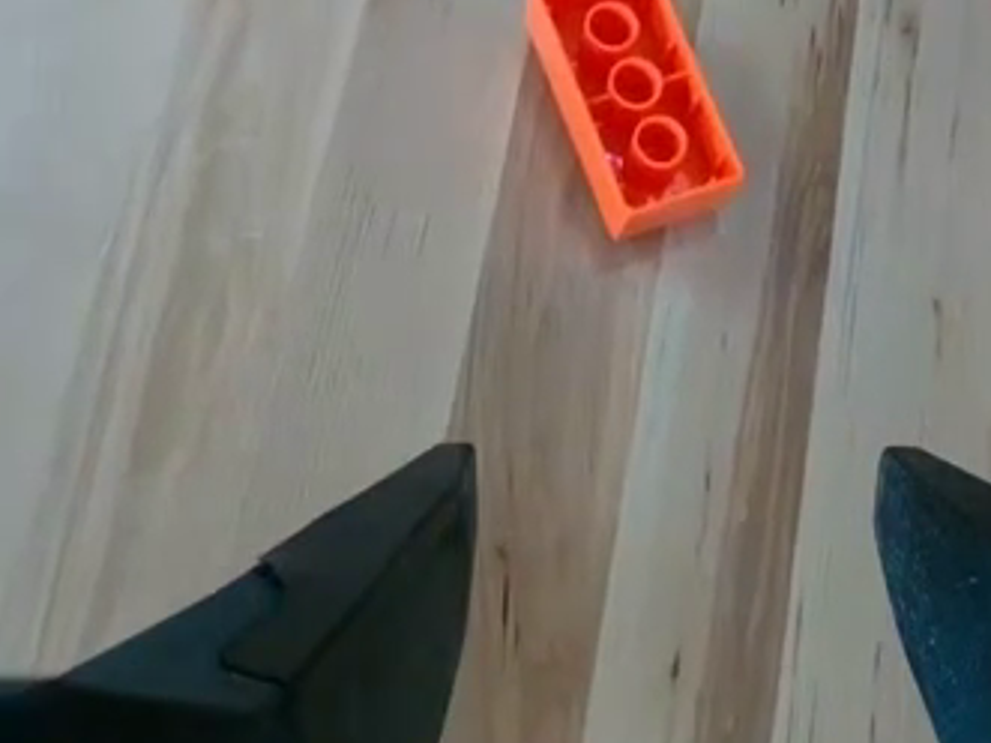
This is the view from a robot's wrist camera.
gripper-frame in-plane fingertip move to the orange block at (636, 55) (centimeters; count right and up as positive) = (-0.3, 3.6)
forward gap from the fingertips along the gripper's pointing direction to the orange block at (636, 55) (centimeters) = 15.7
